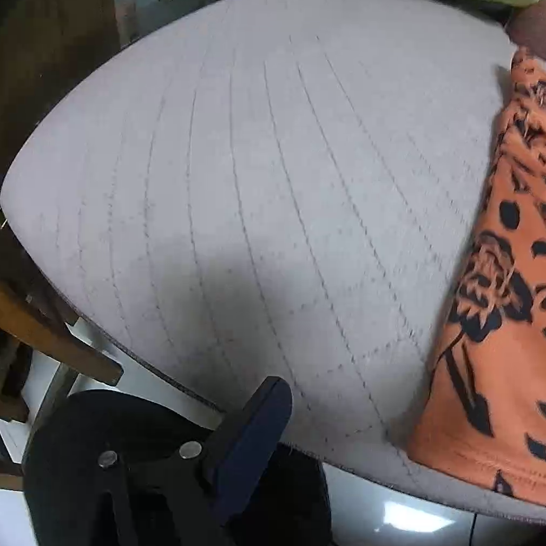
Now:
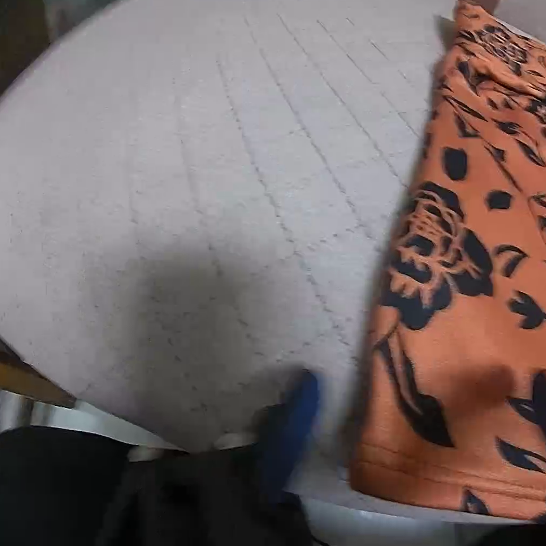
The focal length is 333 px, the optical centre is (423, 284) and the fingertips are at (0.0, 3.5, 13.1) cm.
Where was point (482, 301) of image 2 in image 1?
[524, 327]
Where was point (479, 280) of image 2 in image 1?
[521, 311]
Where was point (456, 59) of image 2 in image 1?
[513, 115]
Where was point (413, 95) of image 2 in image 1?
[476, 146]
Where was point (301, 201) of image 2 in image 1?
[388, 234]
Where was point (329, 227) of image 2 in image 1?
[410, 257]
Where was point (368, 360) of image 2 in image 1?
[435, 362]
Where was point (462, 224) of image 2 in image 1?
[512, 266]
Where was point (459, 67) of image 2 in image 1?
[515, 123]
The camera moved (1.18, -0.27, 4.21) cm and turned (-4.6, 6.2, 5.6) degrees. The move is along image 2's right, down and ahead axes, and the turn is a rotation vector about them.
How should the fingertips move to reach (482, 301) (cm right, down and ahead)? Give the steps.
In image 1: (524, 327)
Lens distortion: too large to triangulate
Depth by eye ≈ 14.7 cm
Right of the camera = (x - centre x) × depth / focal length = (482 - 423) × 14.7 / 333 = 2.6 cm
Down from the camera = (y - centre y) × depth / focal length = (301 - 284) × 14.7 / 333 = 0.8 cm
From the fingertips = (right, down, depth) - fingertips = (2.6, 0.8, 14.7) - (0.0, 3.5, 13.1) = (2.6, -2.7, 1.6) cm
Is that point where the fingertips would close? no
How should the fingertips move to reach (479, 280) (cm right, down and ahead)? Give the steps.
In image 1: (521, 311)
Lens distortion: small
Without the rotation = (521, 311) rotated by (4.6, -6.2, -5.6) degrees = (484, 276)
Parallax in x = 484 - 479 = 5 px, too small to triangulate
Depth by eye ≈ 15.2 cm
Right of the camera = (x - centre x) × depth / focal length = (479 - 423) × 15.2 / 333 = 2.6 cm
Down from the camera = (y - centre y) × depth / focal length = (280 - 284) × 15.2 / 333 = -0.2 cm
From the fingertips = (right, down, depth) - fingertips = (2.6, -0.2, 15.2) - (0.0, 3.5, 13.1) = (2.6, -3.7, 2.1) cm
Is that point where the fingertips would close? no
